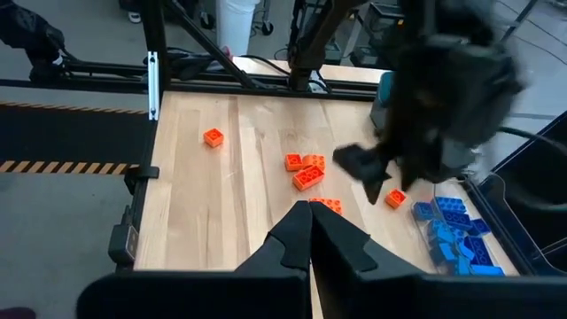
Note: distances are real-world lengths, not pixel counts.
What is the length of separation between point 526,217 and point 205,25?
2700mm

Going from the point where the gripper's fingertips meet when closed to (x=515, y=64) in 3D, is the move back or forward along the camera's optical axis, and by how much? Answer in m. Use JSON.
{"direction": "forward", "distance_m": 0.124}

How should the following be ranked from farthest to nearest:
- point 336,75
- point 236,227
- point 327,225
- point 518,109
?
1. point 518,109
2. point 336,75
3. point 236,227
4. point 327,225

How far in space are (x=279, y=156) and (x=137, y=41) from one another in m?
2.181

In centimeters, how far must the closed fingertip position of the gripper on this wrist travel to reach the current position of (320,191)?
50.6

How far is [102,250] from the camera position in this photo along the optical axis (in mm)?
1253

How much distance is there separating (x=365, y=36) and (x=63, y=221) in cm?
251.6

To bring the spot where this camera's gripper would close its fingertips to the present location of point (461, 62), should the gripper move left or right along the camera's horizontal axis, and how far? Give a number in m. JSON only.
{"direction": "right", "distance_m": 0.145}

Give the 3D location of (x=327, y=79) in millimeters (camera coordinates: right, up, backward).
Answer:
(130, 250, -877)

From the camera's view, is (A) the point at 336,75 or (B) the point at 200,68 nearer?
(B) the point at 200,68

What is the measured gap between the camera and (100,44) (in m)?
2.128

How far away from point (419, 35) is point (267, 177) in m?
0.404

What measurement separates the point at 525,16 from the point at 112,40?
4.226m

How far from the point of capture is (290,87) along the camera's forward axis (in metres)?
0.803

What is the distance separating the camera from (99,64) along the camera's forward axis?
711mm

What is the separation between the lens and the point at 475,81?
238 mm

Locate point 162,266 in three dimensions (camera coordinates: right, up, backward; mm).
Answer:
(-194, -167, -454)

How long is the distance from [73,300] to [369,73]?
1401 mm

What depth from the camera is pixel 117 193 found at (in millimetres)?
1434

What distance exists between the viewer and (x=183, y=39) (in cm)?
231.4

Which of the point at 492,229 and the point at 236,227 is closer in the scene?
the point at 236,227

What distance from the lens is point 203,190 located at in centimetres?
55.8

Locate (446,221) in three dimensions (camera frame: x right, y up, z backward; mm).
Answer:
(327, -123, -580)

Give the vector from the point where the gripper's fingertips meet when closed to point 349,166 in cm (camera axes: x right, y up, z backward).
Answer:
(6.5, 1.3, -22.8)

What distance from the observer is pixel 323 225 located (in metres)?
0.083

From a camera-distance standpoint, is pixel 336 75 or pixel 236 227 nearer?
pixel 236 227

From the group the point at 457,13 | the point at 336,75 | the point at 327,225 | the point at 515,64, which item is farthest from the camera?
the point at 336,75
